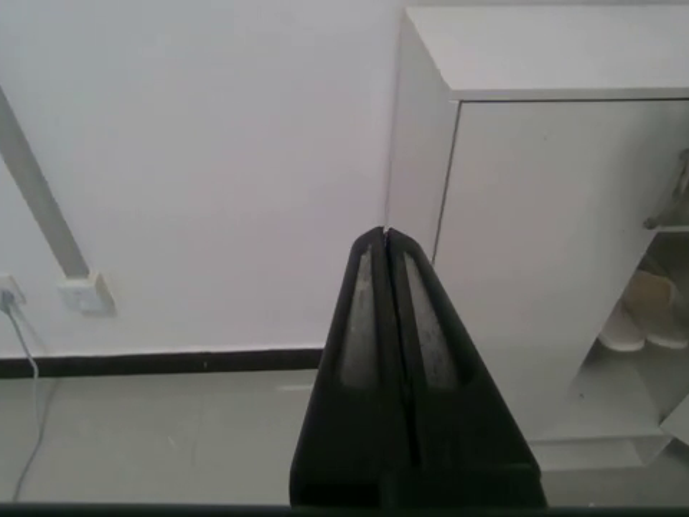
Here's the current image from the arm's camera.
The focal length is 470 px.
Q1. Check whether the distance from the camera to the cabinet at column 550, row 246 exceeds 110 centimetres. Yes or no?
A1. No

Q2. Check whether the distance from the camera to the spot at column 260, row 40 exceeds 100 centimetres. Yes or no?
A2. No

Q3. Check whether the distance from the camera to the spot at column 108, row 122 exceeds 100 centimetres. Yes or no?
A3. No

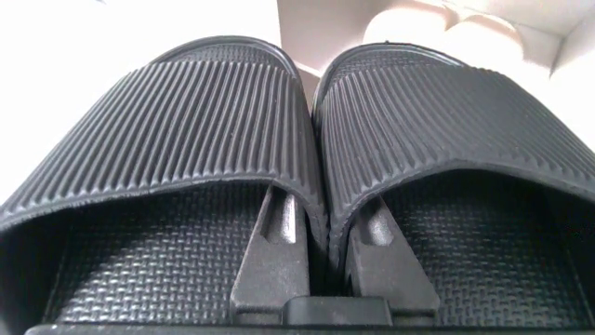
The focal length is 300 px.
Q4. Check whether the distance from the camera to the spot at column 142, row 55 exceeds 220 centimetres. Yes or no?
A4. No

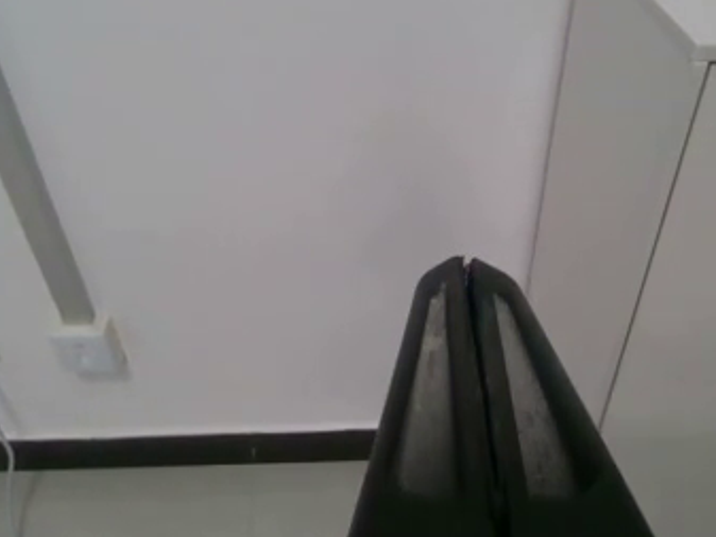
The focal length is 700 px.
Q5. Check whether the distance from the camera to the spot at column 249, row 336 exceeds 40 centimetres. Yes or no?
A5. Yes

